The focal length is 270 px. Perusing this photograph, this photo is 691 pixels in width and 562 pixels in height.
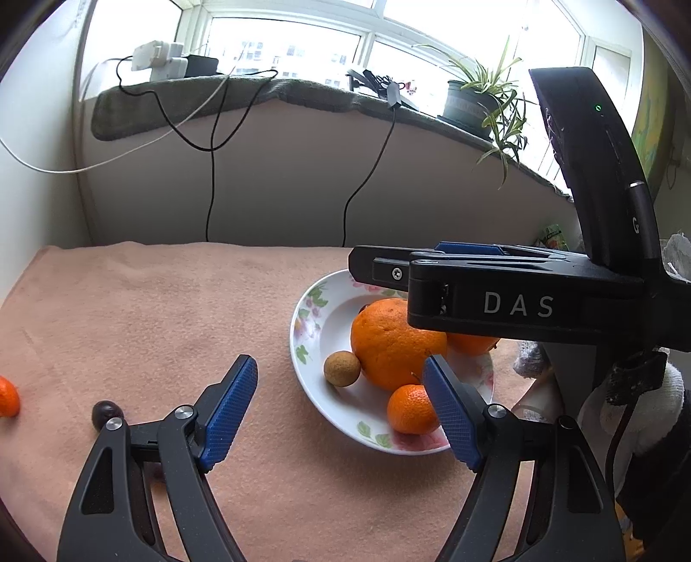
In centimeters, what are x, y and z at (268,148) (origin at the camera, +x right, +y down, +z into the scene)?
(-10.5, -20.4, 34.1)

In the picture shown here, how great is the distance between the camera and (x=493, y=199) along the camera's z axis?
53.1 centimetres

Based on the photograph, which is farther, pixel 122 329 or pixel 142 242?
pixel 142 242

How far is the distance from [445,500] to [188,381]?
0.672ft

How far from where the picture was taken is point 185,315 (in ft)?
0.660

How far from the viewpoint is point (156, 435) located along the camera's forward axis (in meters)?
0.058

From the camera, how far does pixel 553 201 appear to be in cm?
59.1

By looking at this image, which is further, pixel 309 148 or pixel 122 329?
pixel 309 148

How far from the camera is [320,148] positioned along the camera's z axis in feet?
1.194

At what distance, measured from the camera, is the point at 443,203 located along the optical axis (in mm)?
500

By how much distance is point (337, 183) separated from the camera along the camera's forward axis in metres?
0.411

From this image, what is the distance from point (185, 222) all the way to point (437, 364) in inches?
16.73

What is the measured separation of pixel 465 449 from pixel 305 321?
0.151m

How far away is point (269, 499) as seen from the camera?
0.119 m

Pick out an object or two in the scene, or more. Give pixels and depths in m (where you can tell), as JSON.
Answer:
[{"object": "white flowered plate", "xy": [311, 346], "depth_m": 0.190}, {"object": "potted plant", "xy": [475, 103]}, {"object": "loose small mandarin", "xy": [7, 396]}, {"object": "dark cherry", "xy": [104, 412]}]

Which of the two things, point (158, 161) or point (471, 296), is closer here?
point (471, 296)

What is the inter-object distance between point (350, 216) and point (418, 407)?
376mm

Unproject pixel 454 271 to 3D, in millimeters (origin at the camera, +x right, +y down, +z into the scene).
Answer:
(31, -4, 69)
